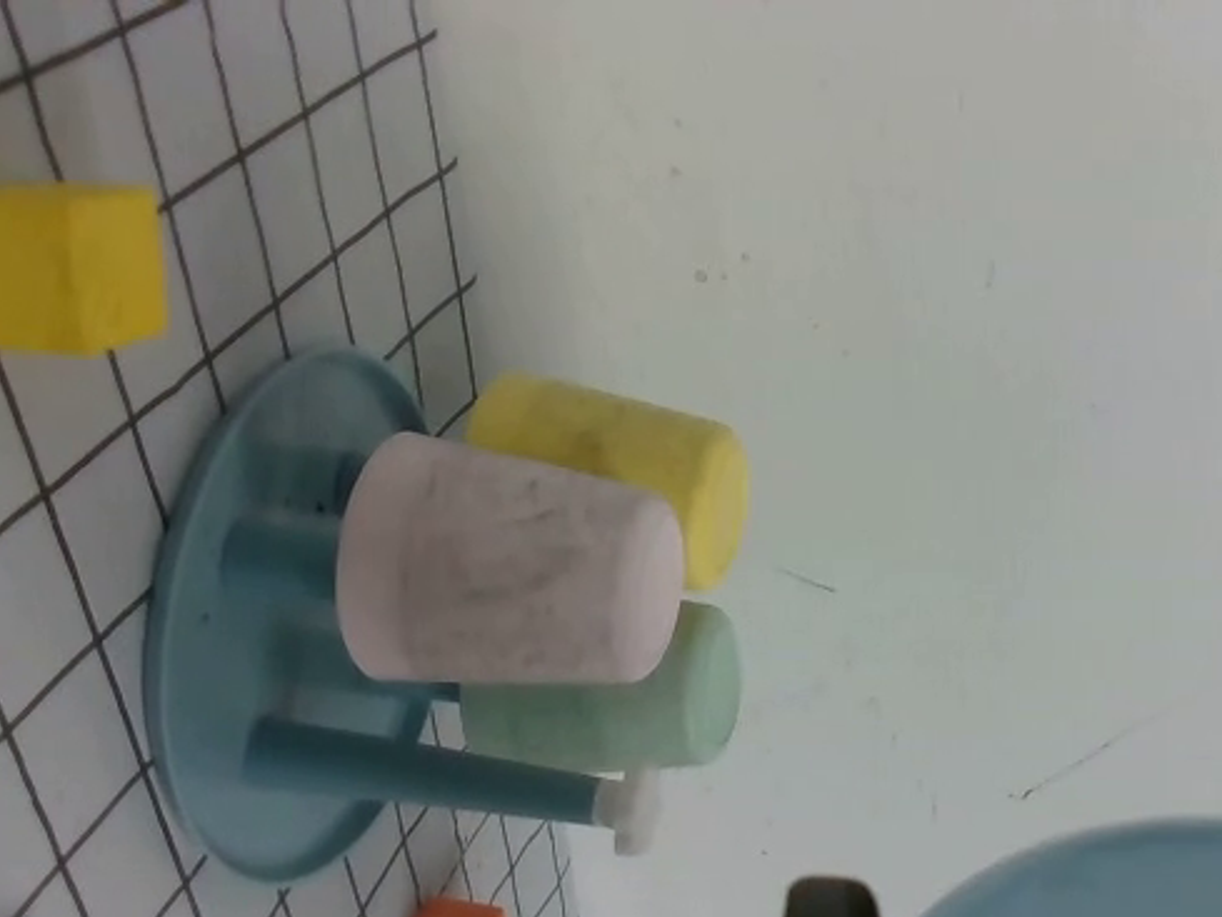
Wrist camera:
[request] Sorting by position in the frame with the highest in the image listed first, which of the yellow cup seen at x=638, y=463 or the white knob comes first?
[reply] the yellow cup
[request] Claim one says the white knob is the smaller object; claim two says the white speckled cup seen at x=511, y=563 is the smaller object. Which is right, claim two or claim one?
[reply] claim one
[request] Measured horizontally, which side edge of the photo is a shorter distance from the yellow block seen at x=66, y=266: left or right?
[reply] left
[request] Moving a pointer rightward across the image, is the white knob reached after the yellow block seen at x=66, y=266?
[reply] yes
